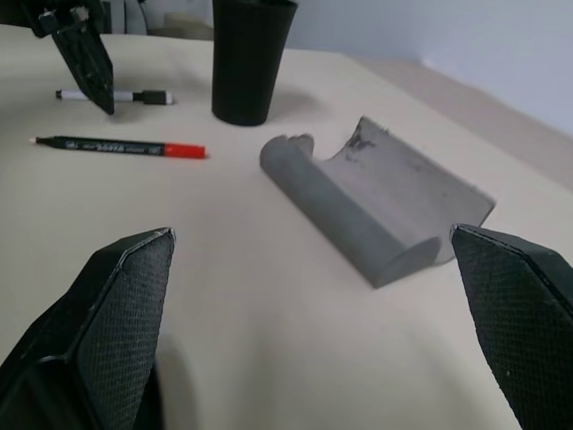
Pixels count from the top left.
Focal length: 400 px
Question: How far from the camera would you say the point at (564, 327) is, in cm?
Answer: ~6.3 cm

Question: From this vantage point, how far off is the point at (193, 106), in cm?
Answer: ~44.0 cm

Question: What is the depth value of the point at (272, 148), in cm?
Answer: ~32.5 cm

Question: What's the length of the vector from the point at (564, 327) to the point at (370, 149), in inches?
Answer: ~12.6 in

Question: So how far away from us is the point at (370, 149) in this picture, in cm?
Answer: ~37.0 cm

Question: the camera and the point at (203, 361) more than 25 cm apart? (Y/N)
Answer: N

